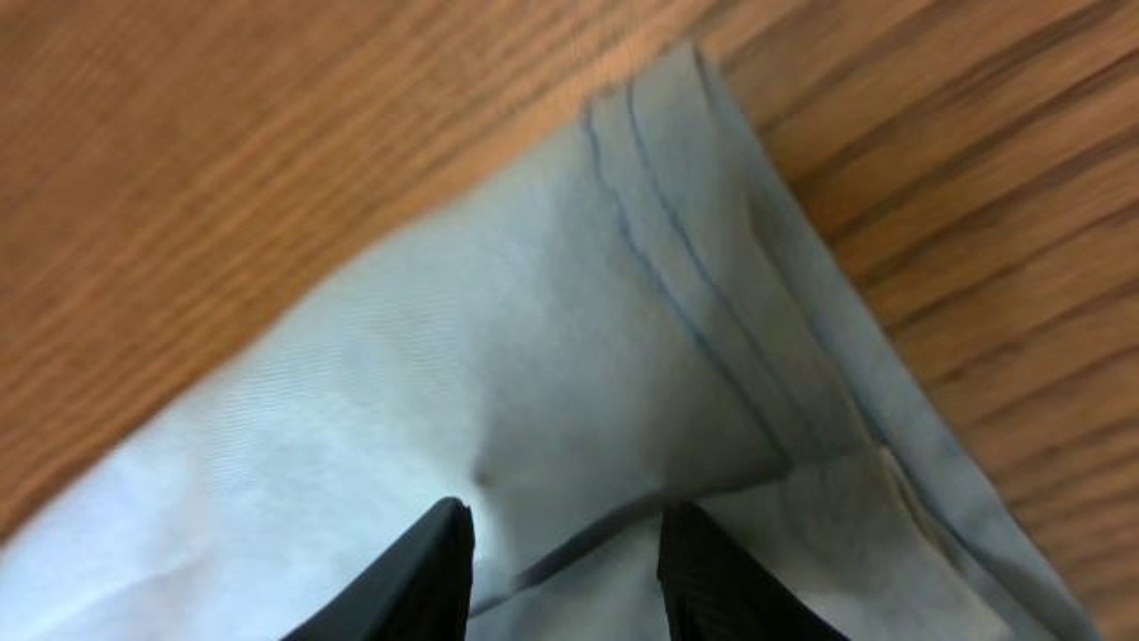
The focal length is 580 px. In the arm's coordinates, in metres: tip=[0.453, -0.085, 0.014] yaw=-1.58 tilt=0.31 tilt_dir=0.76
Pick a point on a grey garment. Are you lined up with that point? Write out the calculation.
Grey garment: pixel (598, 346)
Spot straight below the gripper: (585, 474)
Gap right in the picture ≈ 0.002 m
Gap up in the picture ≈ 0.026 m
Picture right, in the arm's axes = (cos(yaw), sin(yaw)) = (cos(-1.58), sin(-1.58)) = (-0.009, -1.000)
Picture up, in the arm's axes = (-sin(yaw), cos(yaw)) = (1.000, -0.009)
Move = gap right · picture right + gap up · picture up = 0.002 · (-0.009, -1.000) + 0.026 · (1.000, -0.009) = (0.026, -0.002) m
Target = tip + move = (0.453, -0.085) + (0.026, -0.002) = (0.479, -0.087) m
Length of the move = √(0.026² + (-0.002)²) = 0.026 m
Lined up (within 0.02 m)? 0.026 ≥ 0.02, so no
